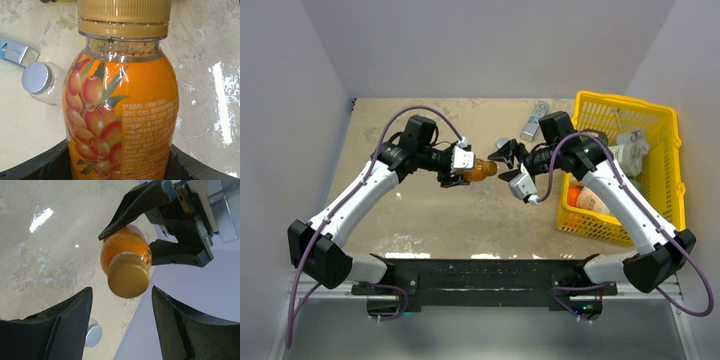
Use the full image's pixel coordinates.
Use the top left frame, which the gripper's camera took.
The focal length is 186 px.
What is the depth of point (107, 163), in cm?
8.6
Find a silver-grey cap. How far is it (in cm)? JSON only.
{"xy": [36, 78], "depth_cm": 30.2}
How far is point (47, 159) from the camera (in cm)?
9.5
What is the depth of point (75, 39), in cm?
44.8
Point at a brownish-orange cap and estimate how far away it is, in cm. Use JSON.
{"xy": [124, 12], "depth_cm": 6.4}
